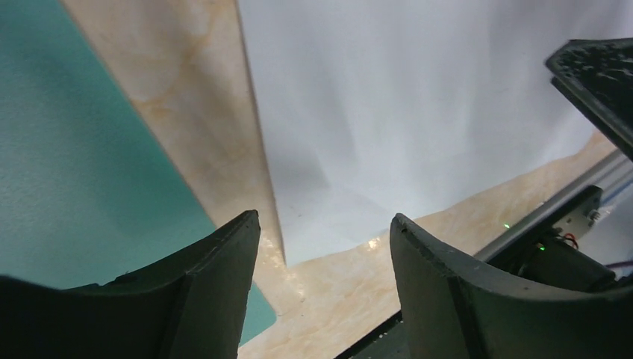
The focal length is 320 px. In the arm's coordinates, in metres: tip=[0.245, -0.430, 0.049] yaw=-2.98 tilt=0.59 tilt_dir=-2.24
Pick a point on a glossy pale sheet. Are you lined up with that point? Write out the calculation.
Glossy pale sheet: at (166, 41)
Going straight down, the gripper lands at: (294, 190)
Gap right in the picture ≈ -0.049 m
Gap up in the picture ≈ 0.077 m
Picture right, in the arm's axes = (cos(yaw), sin(yaw)) = (cos(-2.98), sin(-2.98)) = (-0.987, -0.161)
Picture up, in the arm's axes = (-sin(yaw), cos(yaw)) = (0.161, -0.987)
Move = gap right · picture right + gap up · picture up = -0.049 · (-0.987, -0.161) + 0.077 · (0.161, -0.987) = (0.061, -0.068) m
Goal = tip + move = (0.245, -0.430) + (0.061, -0.068) = (0.306, -0.498) m
Distance to move = √(0.061² + (-0.068)²) = 0.091 m
Lined up (within 0.02 m)? 0.091 ≥ 0.02, so no
